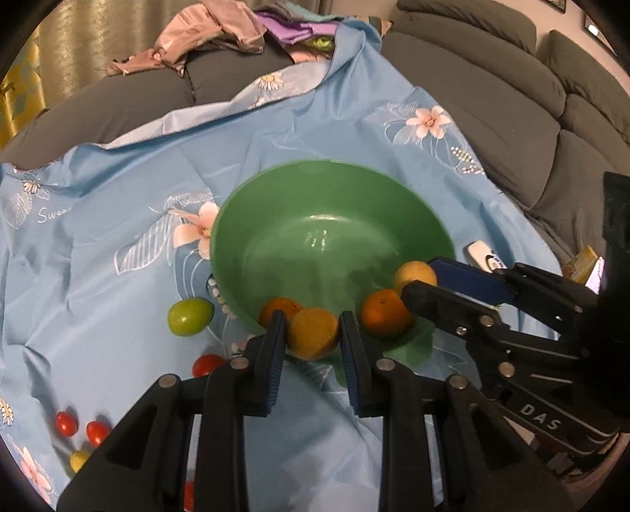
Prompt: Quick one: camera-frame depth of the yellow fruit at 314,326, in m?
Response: 0.105 meters

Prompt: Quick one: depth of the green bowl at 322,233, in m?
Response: 0.274 meters

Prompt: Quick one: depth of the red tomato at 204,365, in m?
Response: 0.160 meters

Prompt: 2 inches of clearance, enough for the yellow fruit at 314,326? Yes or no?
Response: yes

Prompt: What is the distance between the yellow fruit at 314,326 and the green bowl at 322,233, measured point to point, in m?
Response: 0.179 meters

